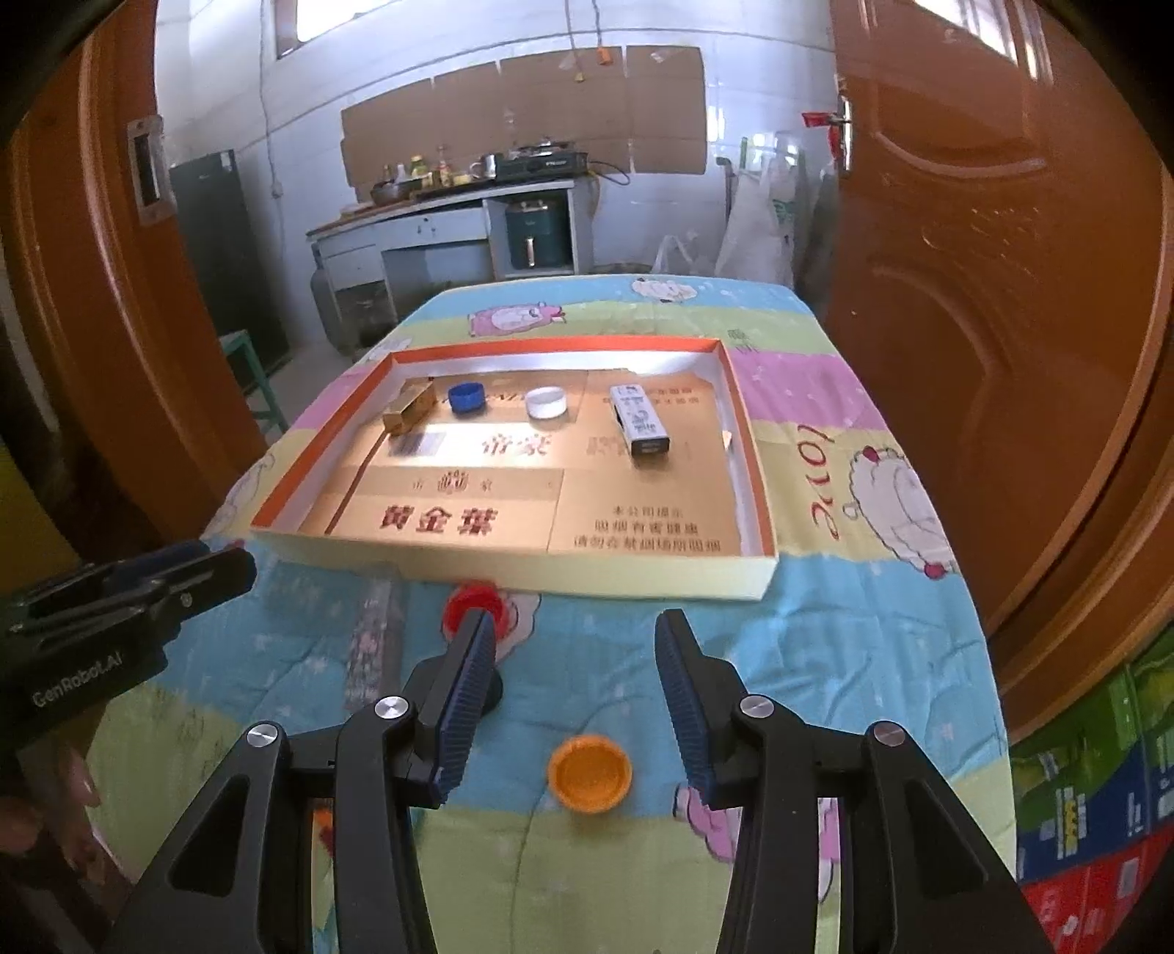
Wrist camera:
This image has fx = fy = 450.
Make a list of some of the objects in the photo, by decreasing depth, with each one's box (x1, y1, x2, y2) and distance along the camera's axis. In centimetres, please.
1. white plastic bag: [774, 128, 823, 288], 136.8 cm
2. black gas stove: [495, 140, 588, 183], 125.7 cm
3. white plastic bag: [651, 230, 714, 277], 118.2 cm
4. white plastic bag: [714, 156, 796, 287], 116.9 cm
5. blue bottle cap: [448, 382, 486, 414], 33.8 cm
6. small gold box: [382, 380, 437, 437], 33.4 cm
7. white bottle cap: [525, 386, 568, 420], 32.0 cm
8. small white box: [610, 385, 670, 457], 28.0 cm
9. red bottle cap: [442, 582, 509, 642], 21.0 cm
10. shallow cardboard box: [252, 336, 778, 600], 19.2 cm
11. orange bottle cap: [547, 735, 632, 814], 14.9 cm

